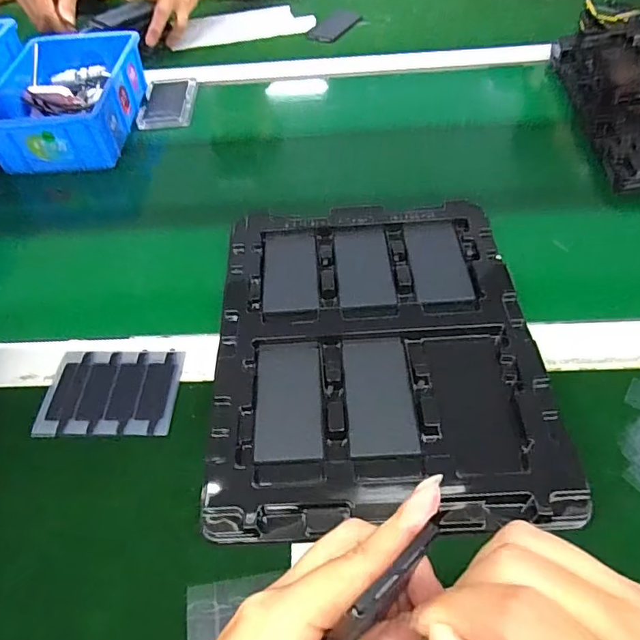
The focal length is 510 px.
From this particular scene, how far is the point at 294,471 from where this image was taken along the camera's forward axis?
0.983 feet

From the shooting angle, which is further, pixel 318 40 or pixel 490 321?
pixel 318 40

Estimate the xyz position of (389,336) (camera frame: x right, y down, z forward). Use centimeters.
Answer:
(4.9, 1.2, 36.2)

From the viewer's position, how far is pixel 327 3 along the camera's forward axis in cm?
75.6

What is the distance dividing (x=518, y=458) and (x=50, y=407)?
1.013 feet

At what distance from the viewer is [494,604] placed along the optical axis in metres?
0.143

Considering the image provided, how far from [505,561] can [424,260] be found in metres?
0.281

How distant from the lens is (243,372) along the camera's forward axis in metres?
0.345

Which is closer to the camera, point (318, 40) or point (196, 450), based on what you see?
point (196, 450)

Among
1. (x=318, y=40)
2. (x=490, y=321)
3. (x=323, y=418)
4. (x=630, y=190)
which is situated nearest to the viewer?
(x=323, y=418)

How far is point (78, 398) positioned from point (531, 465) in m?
0.299

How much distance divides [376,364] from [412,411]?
0.140 feet

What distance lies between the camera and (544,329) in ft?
1.217

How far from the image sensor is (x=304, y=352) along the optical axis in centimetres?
35.5

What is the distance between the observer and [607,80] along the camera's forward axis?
54.1cm

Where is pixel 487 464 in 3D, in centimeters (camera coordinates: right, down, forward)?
(9.8, 8.5, 29.8)

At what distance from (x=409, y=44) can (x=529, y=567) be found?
0.708m

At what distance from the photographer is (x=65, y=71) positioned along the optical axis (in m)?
0.626

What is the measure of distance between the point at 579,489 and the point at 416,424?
95 mm

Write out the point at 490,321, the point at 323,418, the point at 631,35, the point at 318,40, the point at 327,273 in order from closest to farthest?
the point at 323,418, the point at 490,321, the point at 327,273, the point at 631,35, the point at 318,40

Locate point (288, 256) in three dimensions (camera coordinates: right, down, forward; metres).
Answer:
(-0.026, -0.053, 0.419)

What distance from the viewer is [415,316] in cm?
36.8

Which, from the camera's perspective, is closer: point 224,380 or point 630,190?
point 224,380
